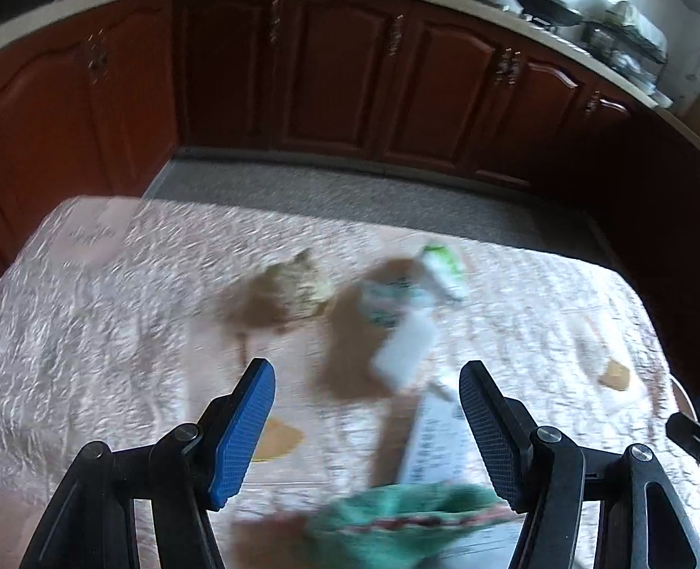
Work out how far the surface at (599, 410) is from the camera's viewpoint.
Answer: 10.5 in
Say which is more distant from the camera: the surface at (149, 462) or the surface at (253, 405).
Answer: the surface at (253, 405)
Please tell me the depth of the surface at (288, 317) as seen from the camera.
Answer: 10.6 in
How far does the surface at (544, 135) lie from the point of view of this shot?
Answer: 46.6 in
